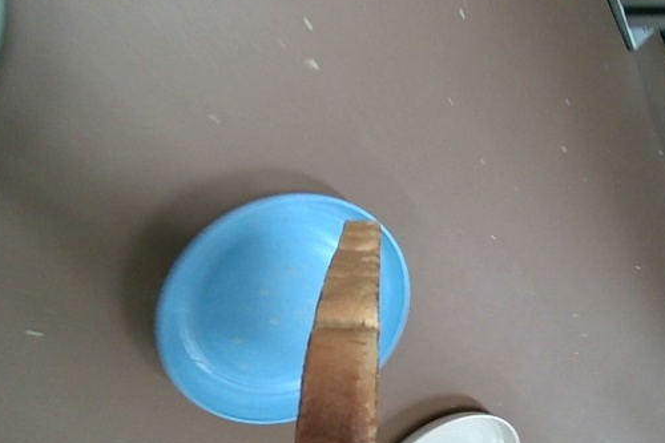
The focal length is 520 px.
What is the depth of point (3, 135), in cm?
29.3
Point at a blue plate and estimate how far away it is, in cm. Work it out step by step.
Pixel: (242, 288)
Endpoints: (207, 409), (290, 195)
Apparent size = sqrt((290 - 207)^2 + (409 - 195)^2) = 230 px
Physical size ≈ 17.7 cm
Depth = focal length * physical size / apparent size = 520 * 17.7 / 230 = 40.0 cm
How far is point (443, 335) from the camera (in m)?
0.511
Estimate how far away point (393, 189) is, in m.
0.417
